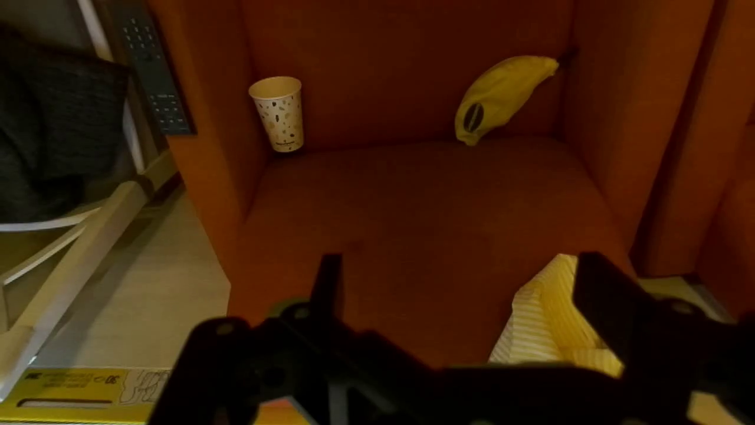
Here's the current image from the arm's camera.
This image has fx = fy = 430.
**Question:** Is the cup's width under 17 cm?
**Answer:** yep

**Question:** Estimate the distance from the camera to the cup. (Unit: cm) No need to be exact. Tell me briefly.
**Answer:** Close to 74 cm.

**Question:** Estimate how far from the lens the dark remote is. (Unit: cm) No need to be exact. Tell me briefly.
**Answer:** Estimated at 55 cm.

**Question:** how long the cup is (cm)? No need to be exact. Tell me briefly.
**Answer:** close to 13 cm

